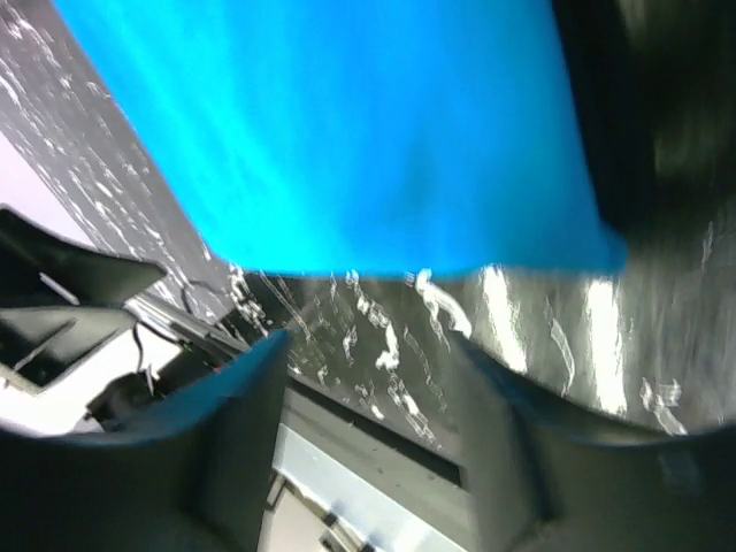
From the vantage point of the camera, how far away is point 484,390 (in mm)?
99

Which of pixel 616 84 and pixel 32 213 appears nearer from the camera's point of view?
pixel 616 84

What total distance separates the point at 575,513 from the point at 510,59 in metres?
0.085

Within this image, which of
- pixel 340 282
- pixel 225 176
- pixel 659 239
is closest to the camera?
pixel 659 239

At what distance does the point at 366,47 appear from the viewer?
113 mm

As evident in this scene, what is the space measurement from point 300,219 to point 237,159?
3.6 cm

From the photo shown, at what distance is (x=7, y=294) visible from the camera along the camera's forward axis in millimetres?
284

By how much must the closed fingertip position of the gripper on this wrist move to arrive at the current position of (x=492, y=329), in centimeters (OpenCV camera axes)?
(4.7, -0.1, 2.2)

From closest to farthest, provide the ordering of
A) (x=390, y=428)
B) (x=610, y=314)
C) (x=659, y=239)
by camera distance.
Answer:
(x=659, y=239) → (x=610, y=314) → (x=390, y=428)

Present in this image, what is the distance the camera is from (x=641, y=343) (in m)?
0.129

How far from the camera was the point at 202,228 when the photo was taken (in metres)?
0.252

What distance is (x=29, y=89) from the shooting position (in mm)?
389

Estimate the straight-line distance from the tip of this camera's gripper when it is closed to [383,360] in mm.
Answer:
111

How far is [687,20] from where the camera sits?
0.079m

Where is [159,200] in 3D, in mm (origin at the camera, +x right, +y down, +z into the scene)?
(-164, -62, 344)

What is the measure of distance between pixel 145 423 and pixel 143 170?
0.300m

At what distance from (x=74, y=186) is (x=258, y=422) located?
557 mm

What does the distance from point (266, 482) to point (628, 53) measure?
0.126 meters

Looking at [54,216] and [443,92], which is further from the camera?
[54,216]

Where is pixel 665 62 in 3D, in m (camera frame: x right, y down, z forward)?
(0.055, -0.041, 0.084)

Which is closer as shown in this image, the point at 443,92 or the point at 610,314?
the point at 443,92

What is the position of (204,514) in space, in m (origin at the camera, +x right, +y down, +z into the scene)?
(-0.028, 0.038, 0.073)

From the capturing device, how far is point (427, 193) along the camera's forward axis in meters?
0.134

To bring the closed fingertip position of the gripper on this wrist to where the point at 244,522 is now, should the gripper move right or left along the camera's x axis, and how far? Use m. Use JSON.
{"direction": "left", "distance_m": 0.025}

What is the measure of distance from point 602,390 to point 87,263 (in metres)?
0.326

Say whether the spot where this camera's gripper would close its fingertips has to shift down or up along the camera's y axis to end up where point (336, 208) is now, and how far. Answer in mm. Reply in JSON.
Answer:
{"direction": "up", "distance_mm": 47}

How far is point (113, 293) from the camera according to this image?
32.7 centimetres
